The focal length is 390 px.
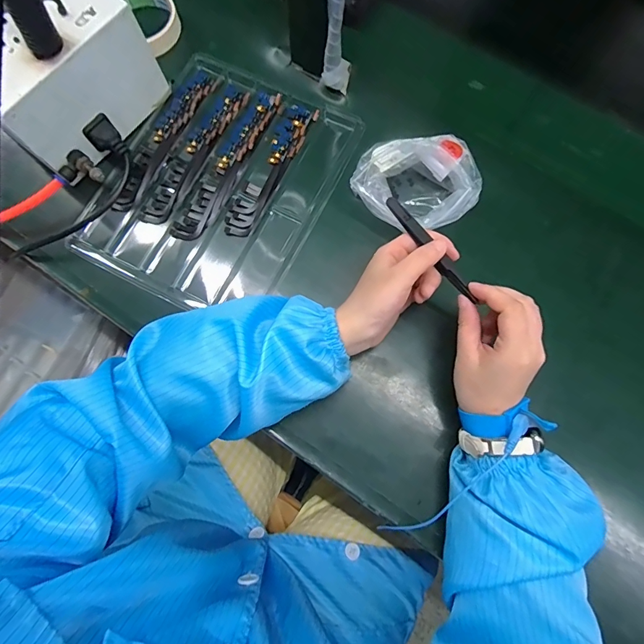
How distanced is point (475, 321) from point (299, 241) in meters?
0.19

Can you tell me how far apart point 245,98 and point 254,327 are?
0.28m

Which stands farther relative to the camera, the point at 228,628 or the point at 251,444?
the point at 251,444

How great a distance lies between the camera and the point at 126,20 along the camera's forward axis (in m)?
0.36

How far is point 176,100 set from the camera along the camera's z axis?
449 millimetres

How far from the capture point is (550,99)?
0.44 metres

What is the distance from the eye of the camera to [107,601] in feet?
0.81

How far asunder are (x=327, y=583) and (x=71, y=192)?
0.55 meters

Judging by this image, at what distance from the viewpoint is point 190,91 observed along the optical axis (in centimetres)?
45.2

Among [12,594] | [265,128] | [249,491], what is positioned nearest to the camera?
[12,594]

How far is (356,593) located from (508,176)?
1.718 feet

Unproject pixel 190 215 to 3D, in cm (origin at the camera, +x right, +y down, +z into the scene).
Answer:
(-14.0, -11.3, 41.7)

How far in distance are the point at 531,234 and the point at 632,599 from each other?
346mm

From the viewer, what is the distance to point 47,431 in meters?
0.26

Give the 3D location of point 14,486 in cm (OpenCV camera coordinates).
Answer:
(-18.0, 9.6, 22.9)

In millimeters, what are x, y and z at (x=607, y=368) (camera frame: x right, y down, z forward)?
(283, 46, 388)

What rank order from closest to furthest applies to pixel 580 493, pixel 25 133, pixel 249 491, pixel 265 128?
1. pixel 580 493
2. pixel 25 133
3. pixel 265 128
4. pixel 249 491

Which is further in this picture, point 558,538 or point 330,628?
point 330,628

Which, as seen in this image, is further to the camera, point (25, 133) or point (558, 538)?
point (25, 133)

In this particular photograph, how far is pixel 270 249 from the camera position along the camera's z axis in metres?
0.41

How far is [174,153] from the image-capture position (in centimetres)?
43.2

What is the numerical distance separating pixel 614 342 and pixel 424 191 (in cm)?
24.5

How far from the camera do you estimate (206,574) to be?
13.12 inches
